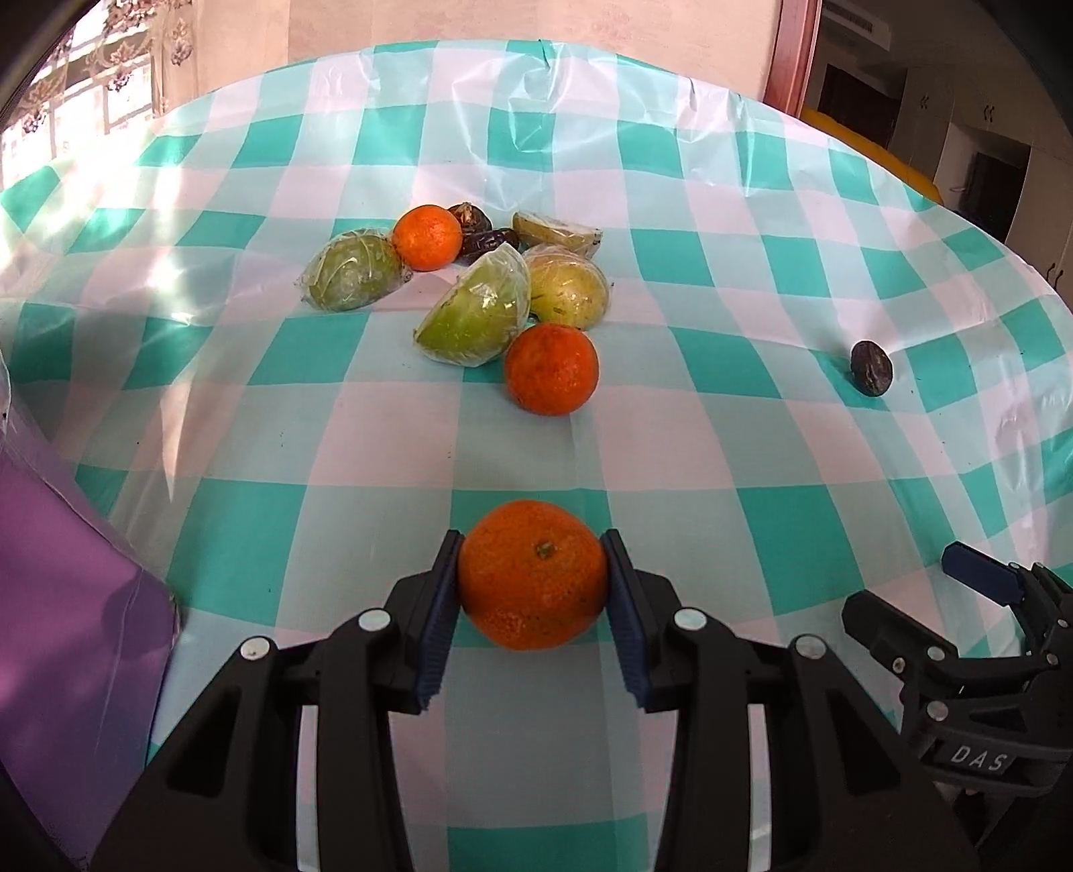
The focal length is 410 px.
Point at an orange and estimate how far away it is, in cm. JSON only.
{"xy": [530, 564], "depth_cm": 9.5}
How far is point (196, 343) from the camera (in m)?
0.185
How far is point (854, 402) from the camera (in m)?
0.208
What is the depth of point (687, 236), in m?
0.281
